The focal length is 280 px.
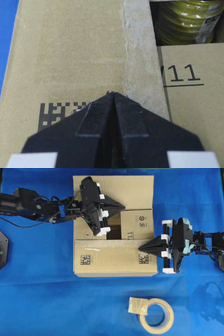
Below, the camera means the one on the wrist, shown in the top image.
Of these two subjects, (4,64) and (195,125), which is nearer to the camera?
(195,125)

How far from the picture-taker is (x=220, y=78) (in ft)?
0.525

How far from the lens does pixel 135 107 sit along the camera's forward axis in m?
0.124

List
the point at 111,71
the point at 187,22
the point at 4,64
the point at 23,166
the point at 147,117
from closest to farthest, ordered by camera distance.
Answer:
the point at 23,166 → the point at 147,117 → the point at 111,71 → the point at 187,22 → the point at 4,64

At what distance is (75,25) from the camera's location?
17.9 centimetres

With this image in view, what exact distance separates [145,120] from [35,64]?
0.084 metres

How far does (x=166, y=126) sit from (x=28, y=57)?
100mm

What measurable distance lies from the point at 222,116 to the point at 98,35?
3.35 inches

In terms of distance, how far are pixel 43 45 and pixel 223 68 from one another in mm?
107

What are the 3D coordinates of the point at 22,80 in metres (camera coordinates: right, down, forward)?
(-0.051, -0.002, 0.160)

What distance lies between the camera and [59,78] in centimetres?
16.0

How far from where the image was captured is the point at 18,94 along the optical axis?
155mm

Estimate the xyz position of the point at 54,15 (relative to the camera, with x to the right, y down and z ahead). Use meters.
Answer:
(-0.037, -0.044, 0.185)

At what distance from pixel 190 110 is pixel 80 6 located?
0.097 meters

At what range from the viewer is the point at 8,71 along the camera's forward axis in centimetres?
16.4

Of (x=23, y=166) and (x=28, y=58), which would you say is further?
(x=28, y=58)

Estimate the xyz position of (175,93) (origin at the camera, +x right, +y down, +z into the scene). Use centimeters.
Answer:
(3.5, 0.5, 15.4)

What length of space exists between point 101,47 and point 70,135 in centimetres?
7.9

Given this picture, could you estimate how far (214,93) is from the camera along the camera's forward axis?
0.508 feet

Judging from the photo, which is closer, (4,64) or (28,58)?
(28,58)

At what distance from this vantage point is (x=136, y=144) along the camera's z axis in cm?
9.0

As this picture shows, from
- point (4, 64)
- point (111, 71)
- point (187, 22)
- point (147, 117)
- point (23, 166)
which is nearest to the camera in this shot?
point (23, 166)

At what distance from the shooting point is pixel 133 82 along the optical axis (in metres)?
0.153
